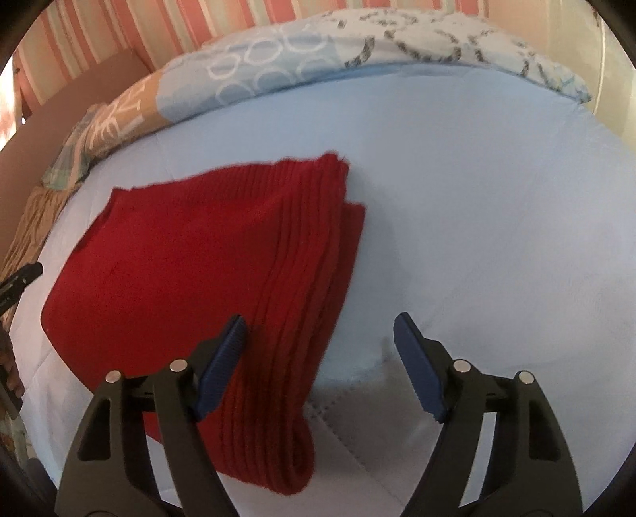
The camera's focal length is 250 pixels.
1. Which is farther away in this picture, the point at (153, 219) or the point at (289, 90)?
The point at (289, 90).
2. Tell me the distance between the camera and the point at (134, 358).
Approx. 14.3 centimeters.
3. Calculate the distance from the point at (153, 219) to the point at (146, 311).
Approx. 11.4 centimeters.
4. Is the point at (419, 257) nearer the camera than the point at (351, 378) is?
No.
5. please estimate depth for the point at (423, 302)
Approx. 14.9 centimeters.
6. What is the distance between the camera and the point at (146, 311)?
Approx. 16.4 centimeters.
